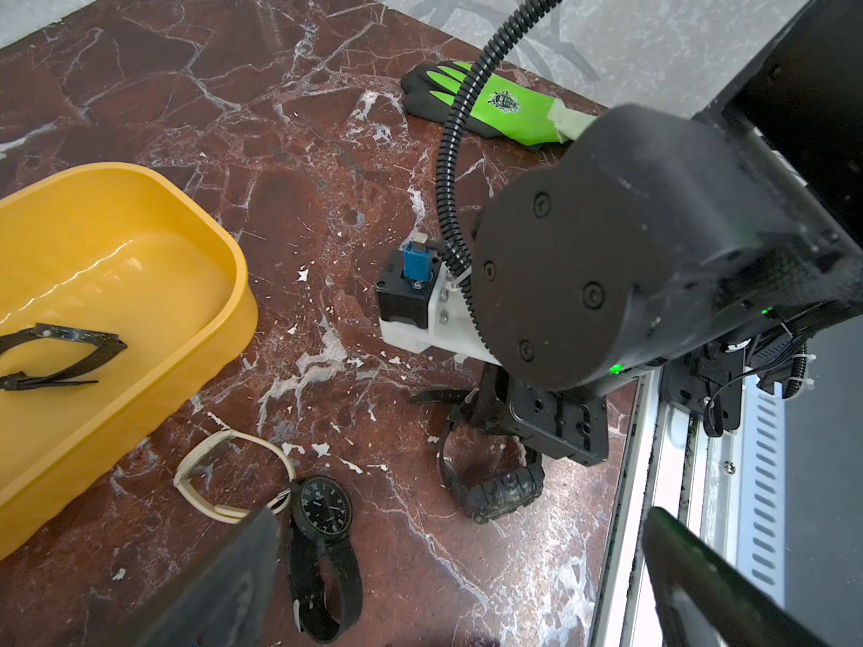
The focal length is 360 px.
**Question:** If someone behind the camera can't find the round black watch at [327, 508], should I say check to the right or left of the chunky black watch at [499, 491]?
**Answer:** Left.

**Question:** If the picture were gradually cropped from its left side, which of the round black watch at [327, 508] or the chunky black watch at [499, 491] would survive longer?
**Answer:** The chunky black watch.

